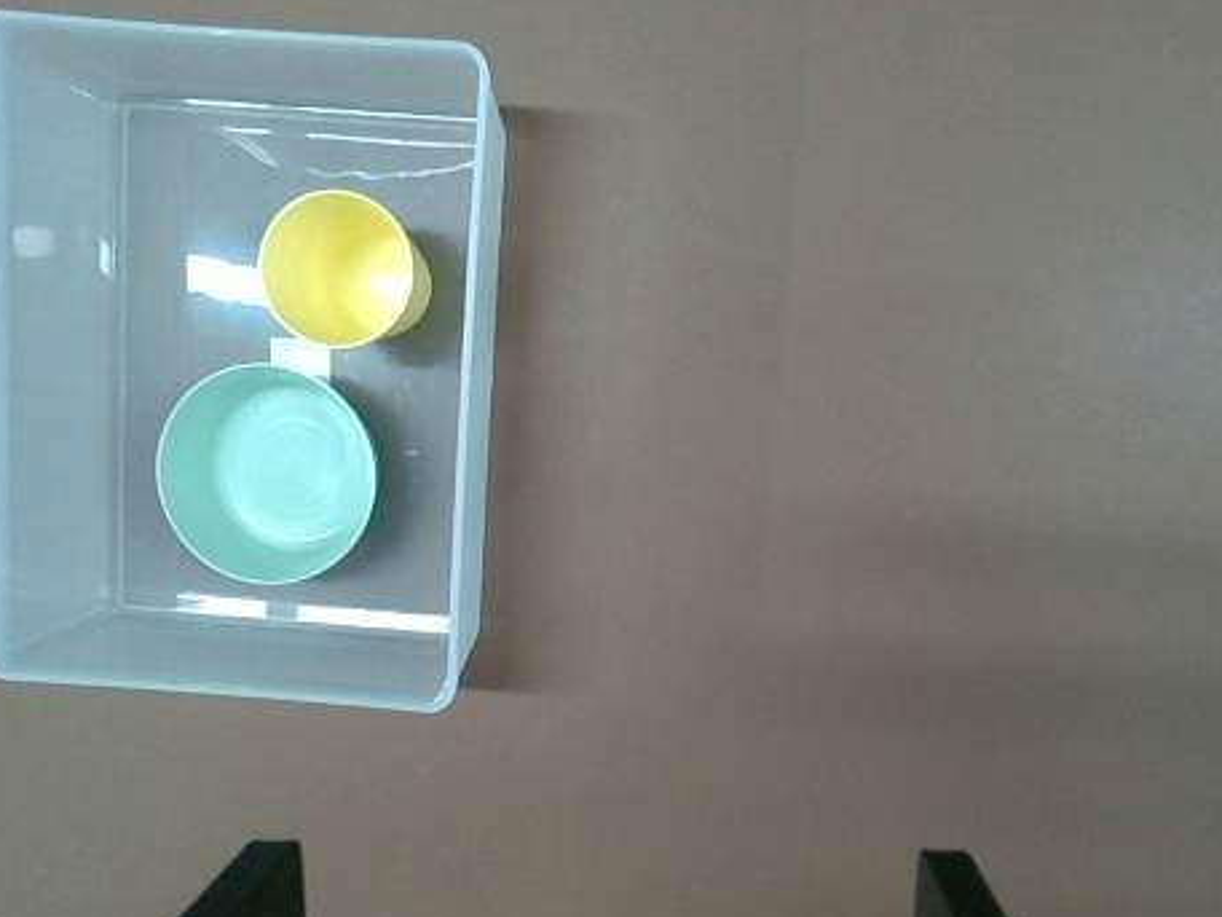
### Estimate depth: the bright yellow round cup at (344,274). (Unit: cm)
Around 58.3 cm

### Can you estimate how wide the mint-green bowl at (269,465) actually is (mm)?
Around 118 mm

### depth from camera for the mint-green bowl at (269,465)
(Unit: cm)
Around 60.3 cm

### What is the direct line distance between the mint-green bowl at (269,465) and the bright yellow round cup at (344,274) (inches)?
Around 4.7 in

